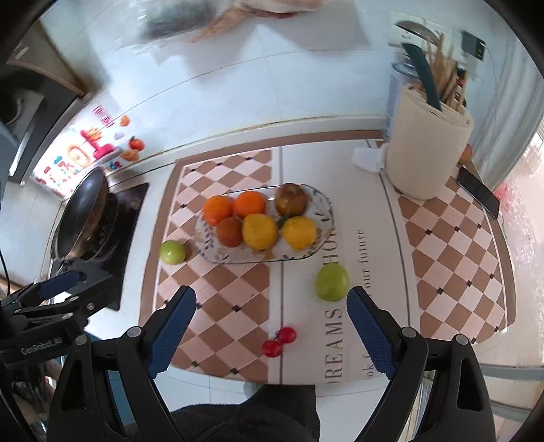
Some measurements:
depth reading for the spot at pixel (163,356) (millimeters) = 68
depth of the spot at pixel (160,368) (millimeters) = 63
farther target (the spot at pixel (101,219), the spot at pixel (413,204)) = spot at pixel (101,219)
